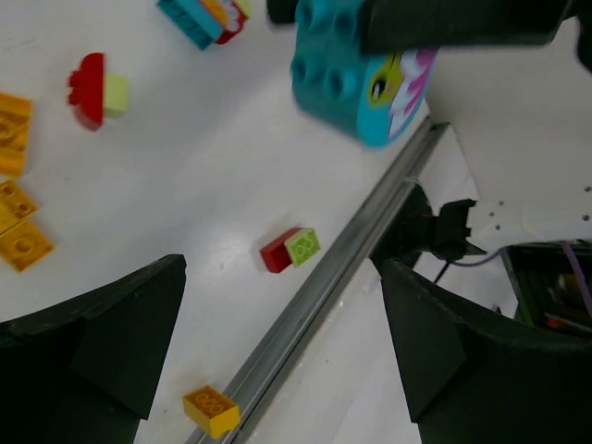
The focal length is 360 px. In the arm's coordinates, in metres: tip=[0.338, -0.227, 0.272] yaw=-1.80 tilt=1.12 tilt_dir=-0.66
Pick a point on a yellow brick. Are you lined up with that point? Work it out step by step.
Yellow brick: at (215, 413)
Spot straight below the gripper: (115, 257)
Offset right in the image ≈ 0.085 m
Offset up in the image ≈ -0.154 m
Image right, in the arm's axes = (cos(yaw), sin(yaw)) = (cos(-1.80), sin(-1.80)) = (-0.227, -0.974)
Image up, in the arm's axes = (-sin(yaw), cos(yaw)) = (0.974, -0.227)
Move = offset right · image right + offset up · image up = 0.085 · (-0.227, -0.974) + (-0.154) · (0.974, -0.227) = (-0.169, -0.048) m
New position = tip + move = (0.338, -0.227) + (-0.169, -0.048) = (0.169, -0.275) m
Distance to move = √((-0.169)² + (-0.048)²) = 0.176 m
Lined up (within 0.02 m)? 0.176 ≥ 0.02, so no
